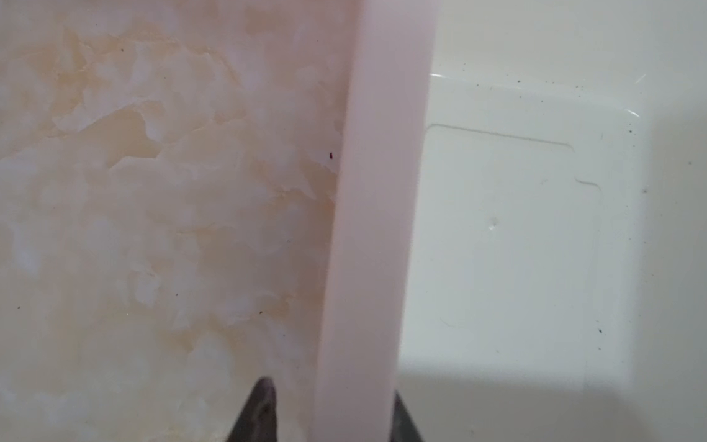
- farther item, the point at (665, 130) vs the point at (151, 85): The point at (665, 130).
- distance camera to the point at (285, 106): 23.0 cm.
- the point at (400, 375) z distance from camera: 25.6 cm.
- depth of the point at (107, 388): 22.9 cm.
- the point at (267, 289) observed depth: 23.8 cm.
